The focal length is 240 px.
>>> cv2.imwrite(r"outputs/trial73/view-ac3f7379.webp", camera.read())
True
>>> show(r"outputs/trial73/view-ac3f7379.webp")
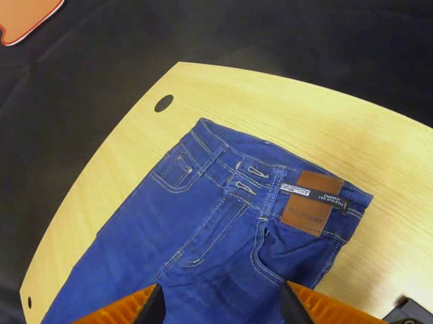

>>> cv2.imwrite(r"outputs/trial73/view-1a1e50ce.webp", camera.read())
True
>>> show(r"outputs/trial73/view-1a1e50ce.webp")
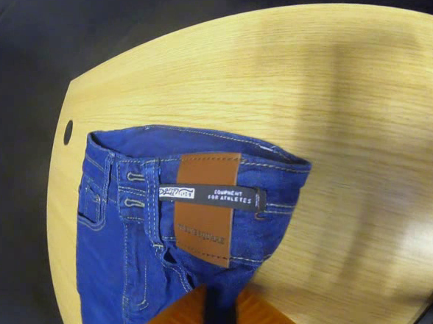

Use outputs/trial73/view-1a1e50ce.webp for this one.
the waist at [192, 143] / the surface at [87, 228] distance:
202 millimeters
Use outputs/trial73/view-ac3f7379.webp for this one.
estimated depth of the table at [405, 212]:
162 millimeters
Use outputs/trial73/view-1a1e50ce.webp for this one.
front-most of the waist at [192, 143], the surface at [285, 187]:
the surface at [285, 187]
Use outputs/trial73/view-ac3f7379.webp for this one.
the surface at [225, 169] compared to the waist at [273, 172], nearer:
the waist at [273, 172]
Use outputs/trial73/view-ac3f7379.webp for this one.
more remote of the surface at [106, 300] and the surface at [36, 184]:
the surface at [36, 184]
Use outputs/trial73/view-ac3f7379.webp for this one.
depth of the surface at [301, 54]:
620 millimeters
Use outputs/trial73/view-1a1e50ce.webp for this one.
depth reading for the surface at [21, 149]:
408 millimeters
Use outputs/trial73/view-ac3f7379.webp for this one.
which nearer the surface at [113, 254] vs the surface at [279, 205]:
the surface at [279, 205]
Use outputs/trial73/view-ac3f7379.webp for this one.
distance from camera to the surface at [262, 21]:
538 millimeters
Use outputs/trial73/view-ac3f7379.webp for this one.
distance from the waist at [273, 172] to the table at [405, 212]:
141 millimeters
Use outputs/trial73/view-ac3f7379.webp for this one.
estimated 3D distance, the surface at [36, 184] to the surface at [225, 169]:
522 millimeters
